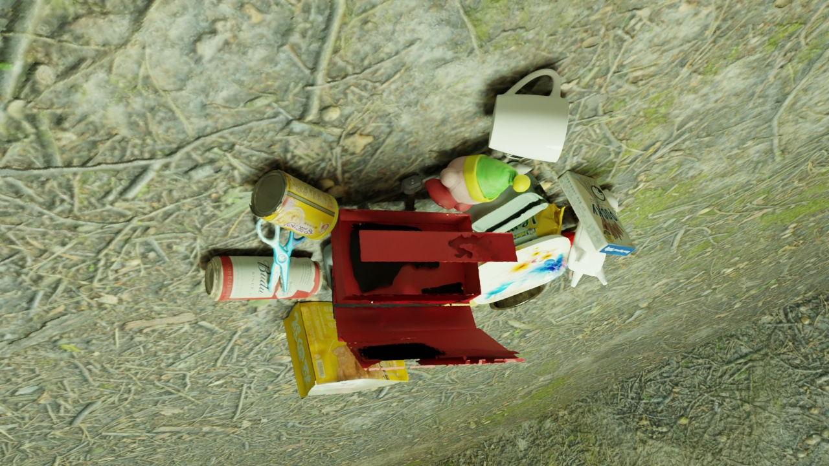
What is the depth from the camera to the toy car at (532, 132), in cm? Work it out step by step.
Edges: (495, 115), (568, 115)
True span across the view: about 10.1 cm
Span in pixels = 568 - 495 = 73 px
Focal length: about 590 px
Distance from the camera = focal length * true span / span in pixels = 590 * 10.1 / 73 = 81.6 cm
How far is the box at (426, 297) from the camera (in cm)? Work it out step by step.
Edges: (332, 260), (516, 260)
True span across the view: about 25.0 cm
Span in pixels = 516 - 332 = 184 px
Distance from the camera = focal length * true span / span in pixels = 590 * 25.0 / 184 = 80.2 cm
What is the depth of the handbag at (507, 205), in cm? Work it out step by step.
Edges: (472, 230), (542, 188)
True span across the view: about 13.0 cm
Span in pixels = sqrt((542 - 472)^2 + (230 - 188)^2) = 82 px
Distance from the camera = focal length * true span / span in pixels = 590 * 13.0 / 82 = 93.5 cm
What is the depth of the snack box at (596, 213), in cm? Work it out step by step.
Edges: (574, 172), (618, 255)
True span across the view: about 15.5 cm
Span in pixels = sqrt((618 - 574)^2 + (255 - 172)^2) = 94 px
Distance from the camera = focal length * true span / span in pixels = 590 * 15.5 / 94 = 97.3 cm
